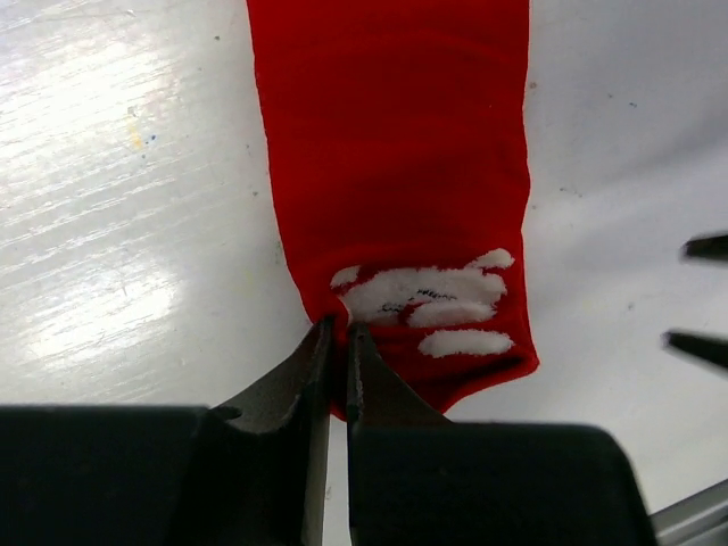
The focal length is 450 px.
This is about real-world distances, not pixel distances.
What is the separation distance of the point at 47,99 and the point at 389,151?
3.60 inches

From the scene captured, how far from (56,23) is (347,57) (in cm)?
7.3

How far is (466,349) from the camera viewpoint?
0.487 feet

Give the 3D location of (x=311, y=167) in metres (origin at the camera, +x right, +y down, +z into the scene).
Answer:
(-0.015, -0.031, 0.130)

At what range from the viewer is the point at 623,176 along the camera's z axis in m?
0.16

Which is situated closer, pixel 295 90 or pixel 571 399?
pixel 295 90

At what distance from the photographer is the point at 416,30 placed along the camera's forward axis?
0.401 ft

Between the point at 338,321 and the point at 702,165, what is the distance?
14.9 cm

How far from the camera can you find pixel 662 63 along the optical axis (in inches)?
5.81

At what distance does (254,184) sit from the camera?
0.13 m

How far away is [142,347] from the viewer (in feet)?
0.47

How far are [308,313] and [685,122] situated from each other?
0.491 ft

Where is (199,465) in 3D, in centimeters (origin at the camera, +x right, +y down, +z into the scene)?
(-1.2, 1.4, 3.3)

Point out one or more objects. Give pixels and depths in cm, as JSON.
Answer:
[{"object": "red sock", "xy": [393, 149], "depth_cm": 13.0}]

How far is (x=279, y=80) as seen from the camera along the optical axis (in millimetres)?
121

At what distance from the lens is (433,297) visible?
0.15 meters

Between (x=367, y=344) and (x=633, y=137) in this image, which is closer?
(x=367, y=344)

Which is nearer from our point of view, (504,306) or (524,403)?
(504,306)
